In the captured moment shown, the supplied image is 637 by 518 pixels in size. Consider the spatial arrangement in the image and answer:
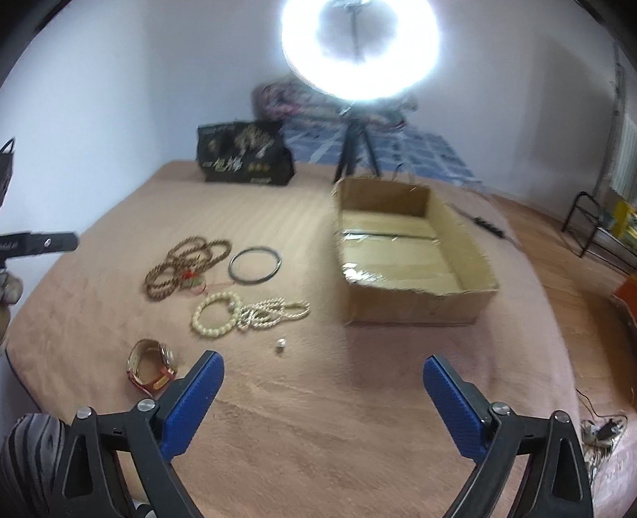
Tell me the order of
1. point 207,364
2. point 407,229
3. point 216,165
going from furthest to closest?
point 216,165 → point 407,229 → point 207,364

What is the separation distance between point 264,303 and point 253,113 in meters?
1.187

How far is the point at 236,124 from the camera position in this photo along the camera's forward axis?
47.5cm

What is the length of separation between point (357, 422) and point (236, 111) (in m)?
1.212

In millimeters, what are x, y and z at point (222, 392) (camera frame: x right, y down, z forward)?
(-88, 119, 194)

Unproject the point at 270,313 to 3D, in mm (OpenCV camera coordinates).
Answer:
(-53, 58, 266)

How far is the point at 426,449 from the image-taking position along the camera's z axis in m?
0.151

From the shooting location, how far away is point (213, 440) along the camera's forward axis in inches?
6.22

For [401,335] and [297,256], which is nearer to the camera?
[401,335]

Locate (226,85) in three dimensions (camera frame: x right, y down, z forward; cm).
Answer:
(-38.8, -74.8, 84.1)

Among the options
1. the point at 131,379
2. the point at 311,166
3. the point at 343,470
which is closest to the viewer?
the point at 343,470

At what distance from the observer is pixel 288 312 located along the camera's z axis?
0.268 meters

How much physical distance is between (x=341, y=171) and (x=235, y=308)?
0.391m

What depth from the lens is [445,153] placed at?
3.172ft

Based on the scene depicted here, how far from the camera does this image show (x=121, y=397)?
17.2 cm

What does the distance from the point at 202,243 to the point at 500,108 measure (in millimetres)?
1844

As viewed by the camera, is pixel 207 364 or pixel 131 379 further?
pixel 131 379

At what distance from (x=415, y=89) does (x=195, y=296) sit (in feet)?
5.418

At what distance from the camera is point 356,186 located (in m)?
0.414

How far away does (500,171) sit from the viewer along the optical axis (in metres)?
1.373

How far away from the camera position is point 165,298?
279mm

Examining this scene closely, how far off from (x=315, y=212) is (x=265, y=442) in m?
0.363

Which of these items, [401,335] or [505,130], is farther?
[505,130]
